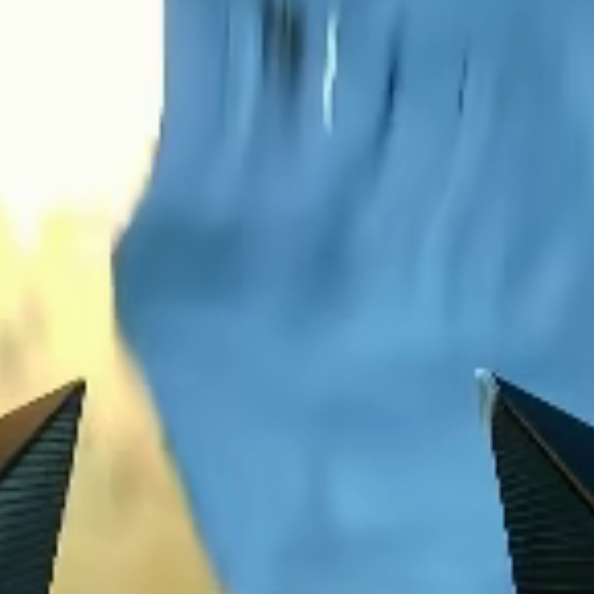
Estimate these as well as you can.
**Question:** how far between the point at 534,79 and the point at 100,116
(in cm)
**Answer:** 14.8 cm

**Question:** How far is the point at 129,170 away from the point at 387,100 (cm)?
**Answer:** 9.2 cm

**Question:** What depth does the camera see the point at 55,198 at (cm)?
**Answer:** 34.3 cm

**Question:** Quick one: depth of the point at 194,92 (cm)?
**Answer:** 32.9 cm

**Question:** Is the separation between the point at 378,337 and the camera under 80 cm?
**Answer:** yes

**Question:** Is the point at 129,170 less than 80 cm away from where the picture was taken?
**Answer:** yes

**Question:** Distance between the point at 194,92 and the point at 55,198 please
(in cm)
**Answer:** 6.3 cm

